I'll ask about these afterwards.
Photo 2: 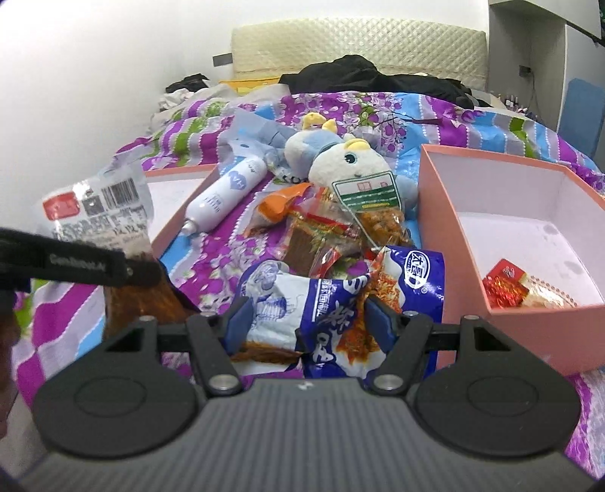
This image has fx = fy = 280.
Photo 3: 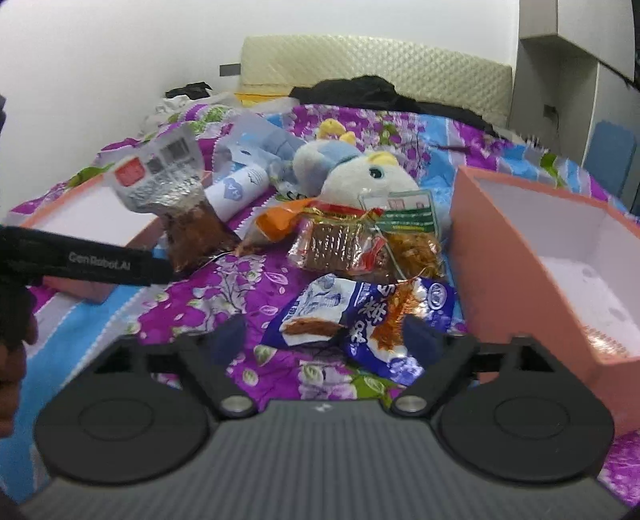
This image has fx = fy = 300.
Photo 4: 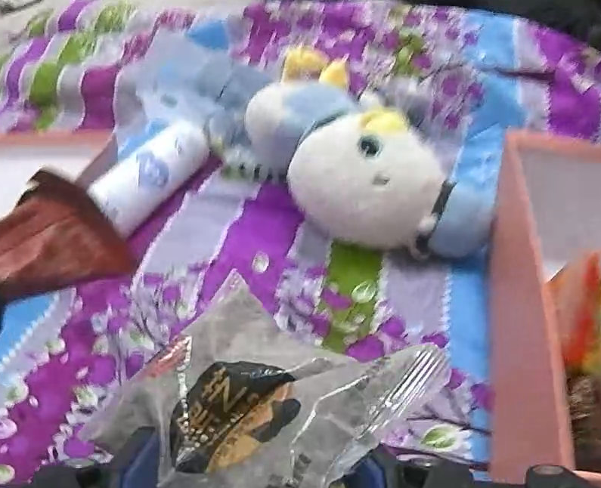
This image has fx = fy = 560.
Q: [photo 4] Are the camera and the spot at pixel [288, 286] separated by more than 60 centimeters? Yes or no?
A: no
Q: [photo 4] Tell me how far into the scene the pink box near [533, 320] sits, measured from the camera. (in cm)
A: 27.1 centimeters
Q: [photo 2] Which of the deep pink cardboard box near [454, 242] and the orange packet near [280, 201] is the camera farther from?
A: the orange packet
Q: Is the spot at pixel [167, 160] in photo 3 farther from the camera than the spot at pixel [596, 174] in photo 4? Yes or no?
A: no
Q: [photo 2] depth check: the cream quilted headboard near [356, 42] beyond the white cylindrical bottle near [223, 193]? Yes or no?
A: yes
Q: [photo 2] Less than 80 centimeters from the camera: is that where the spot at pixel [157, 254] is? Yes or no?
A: yes
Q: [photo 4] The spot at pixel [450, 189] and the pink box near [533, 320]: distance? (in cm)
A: 19.8 centimeters
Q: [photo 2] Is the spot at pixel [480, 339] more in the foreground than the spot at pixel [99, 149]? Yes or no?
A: yes
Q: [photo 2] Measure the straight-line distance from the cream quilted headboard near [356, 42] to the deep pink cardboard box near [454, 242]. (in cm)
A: 184.8 centimeters
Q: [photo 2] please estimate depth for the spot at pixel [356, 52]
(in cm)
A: 157.9 centimeters
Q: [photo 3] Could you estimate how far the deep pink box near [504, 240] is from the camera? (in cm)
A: 20.8 centimeters
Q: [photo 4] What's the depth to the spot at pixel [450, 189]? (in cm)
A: 45.1 centimeters
